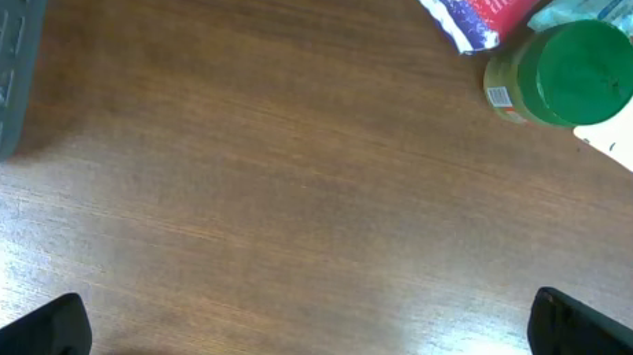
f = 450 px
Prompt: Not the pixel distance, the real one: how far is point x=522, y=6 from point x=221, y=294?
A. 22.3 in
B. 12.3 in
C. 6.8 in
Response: B

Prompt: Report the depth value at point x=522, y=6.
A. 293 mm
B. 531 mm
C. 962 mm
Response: A

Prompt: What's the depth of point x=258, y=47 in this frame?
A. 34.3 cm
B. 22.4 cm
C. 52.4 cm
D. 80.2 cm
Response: A

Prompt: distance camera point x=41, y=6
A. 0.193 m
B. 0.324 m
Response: B

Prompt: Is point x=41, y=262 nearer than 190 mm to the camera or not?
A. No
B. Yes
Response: A

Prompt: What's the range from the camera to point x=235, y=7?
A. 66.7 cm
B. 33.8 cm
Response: B

